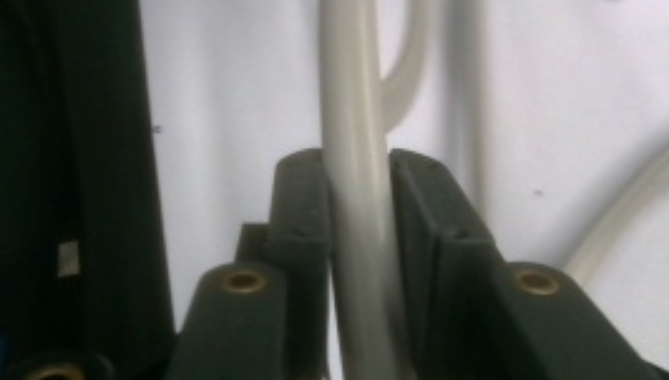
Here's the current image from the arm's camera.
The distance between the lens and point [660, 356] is 18.5 cm.
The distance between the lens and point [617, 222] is 19.7 cm.
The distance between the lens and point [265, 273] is 7.2 cm.
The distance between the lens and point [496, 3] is 22.9 cm.
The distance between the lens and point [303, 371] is 7.7 cm.
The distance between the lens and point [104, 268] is 25.4 cm.
